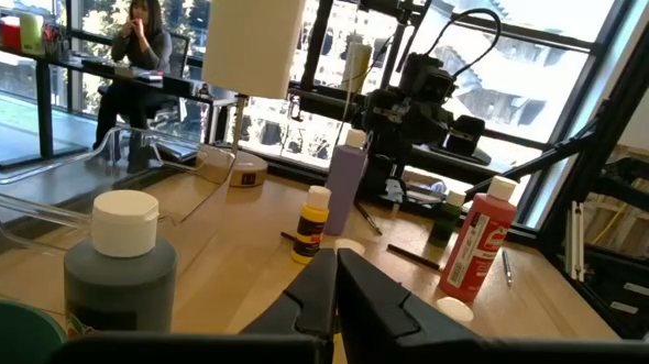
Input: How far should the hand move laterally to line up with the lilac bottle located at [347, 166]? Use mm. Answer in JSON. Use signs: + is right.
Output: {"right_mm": 57}
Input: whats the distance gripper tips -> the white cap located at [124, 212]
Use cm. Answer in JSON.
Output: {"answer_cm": 11.4}
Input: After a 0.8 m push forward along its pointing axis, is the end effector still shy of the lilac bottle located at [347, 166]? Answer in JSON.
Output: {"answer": false}
